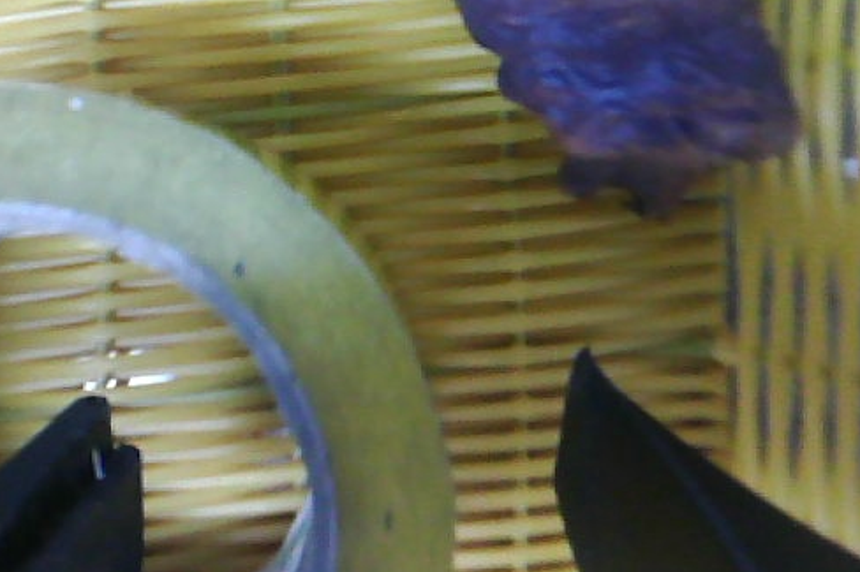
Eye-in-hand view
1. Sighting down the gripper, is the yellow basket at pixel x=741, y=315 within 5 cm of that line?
No
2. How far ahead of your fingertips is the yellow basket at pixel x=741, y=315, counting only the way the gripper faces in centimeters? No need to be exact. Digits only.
3
